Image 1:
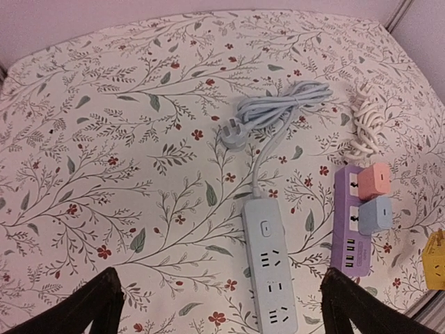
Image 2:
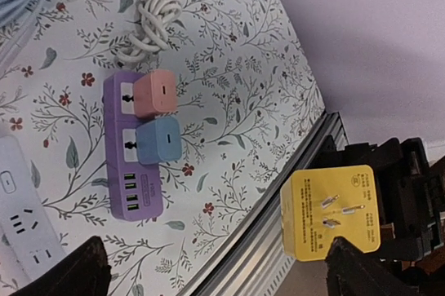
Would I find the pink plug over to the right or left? left
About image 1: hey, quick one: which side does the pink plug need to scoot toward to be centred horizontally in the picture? left
